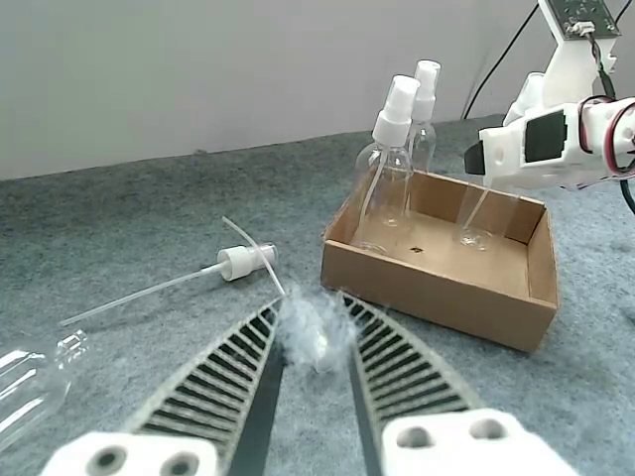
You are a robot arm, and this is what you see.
Need the camera-distance difference: the spot at pixel (533, 158) minus the spot at pixel (374, 363). Give it in cm.

15.7 centimeters.

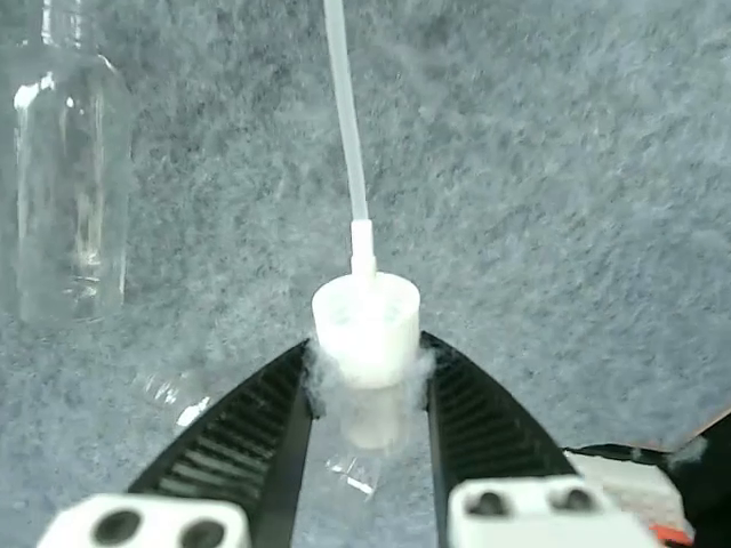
Need the camera-distance difference: the spot at pixel (456, 307) minus the spot at pixel (665, 135). Give it in cm.

3.3 centimeters.

